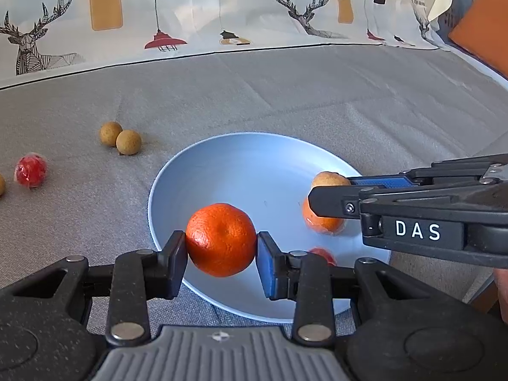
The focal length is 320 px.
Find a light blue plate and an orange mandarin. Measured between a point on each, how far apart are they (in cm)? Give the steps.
Light blue plate: at (241, 171), depth ≈ 30.7 cm
Orange mandarin: at (221, 239), depth ≈ 13.9 cm
Offset across the image ≈ 3.1 cm
Depth offset = 30.7 − 13.9 = 16.8 cm
Distance = √(offset across the image² + depth offset²) = √(3.1² + 16.8²) = 17.1 cm
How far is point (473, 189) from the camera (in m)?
0.095
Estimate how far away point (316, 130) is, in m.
0.394
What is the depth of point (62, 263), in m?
0.086
